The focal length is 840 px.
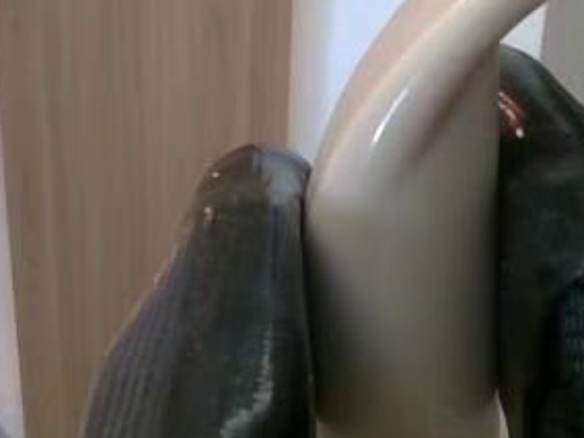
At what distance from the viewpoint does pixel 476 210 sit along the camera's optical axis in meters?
0.072

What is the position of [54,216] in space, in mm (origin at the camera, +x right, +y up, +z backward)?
(-300, 4, -1057)

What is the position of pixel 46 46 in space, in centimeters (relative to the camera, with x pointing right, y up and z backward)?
(-28.9, 20.5, -97.6)

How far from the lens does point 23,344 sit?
1.092m

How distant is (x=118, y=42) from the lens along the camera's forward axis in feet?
3.368

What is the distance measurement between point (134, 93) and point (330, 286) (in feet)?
3.354

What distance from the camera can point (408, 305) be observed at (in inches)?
2.93

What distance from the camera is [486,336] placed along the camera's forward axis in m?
0.077

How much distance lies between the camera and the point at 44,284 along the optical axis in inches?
42.55

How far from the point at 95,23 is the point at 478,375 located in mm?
990

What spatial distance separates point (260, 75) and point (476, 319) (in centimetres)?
112.2

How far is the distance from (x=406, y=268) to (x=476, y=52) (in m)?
0.019

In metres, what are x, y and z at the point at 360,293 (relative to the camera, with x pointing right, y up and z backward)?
(0.006, -0.007, -0.075)

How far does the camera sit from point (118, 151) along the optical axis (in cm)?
107.9

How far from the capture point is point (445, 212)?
71 millimetres

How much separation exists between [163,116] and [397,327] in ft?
3.451

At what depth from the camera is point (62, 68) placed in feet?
3.274
